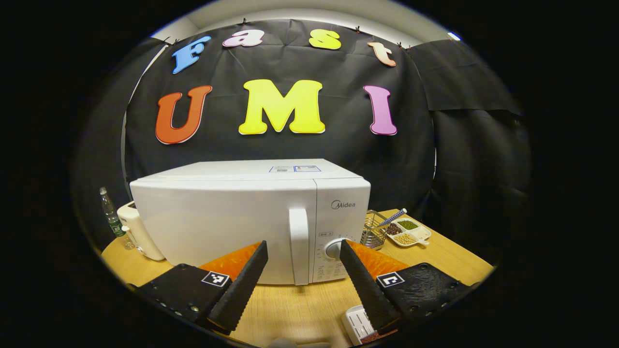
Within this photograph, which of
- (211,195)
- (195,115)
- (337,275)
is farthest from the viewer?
(195,115)

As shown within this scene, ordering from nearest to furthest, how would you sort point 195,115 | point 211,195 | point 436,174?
point 211,195 → point 195,115 → point 436,174

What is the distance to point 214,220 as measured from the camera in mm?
166

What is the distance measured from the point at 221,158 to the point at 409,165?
0.87 meters

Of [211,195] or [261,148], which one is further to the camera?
[261,148]

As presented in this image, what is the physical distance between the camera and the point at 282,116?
55.7cm

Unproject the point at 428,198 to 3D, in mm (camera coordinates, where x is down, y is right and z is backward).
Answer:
(157, 742, -739)

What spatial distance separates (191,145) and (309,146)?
0.48m

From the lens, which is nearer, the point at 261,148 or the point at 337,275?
the point at 337,275

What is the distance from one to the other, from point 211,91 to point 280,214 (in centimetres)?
65.8

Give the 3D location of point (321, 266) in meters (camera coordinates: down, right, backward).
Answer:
(0.170, 0.021, -0.214)

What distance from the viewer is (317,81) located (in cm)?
56.0

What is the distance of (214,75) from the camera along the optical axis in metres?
0.45

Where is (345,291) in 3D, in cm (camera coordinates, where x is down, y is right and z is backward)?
(25.8, 7.2, -21.7)

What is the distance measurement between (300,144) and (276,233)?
0.46 meters

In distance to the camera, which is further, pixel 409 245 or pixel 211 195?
pixel 409 245

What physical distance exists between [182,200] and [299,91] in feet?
1.99

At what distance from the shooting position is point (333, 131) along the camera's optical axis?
23.74 inches

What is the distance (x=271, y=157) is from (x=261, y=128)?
132 mm

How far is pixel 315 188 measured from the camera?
17.1 centimetres

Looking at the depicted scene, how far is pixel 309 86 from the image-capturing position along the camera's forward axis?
1.831ft

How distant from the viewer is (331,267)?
0.22 metres

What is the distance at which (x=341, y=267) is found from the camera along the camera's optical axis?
22.3cm
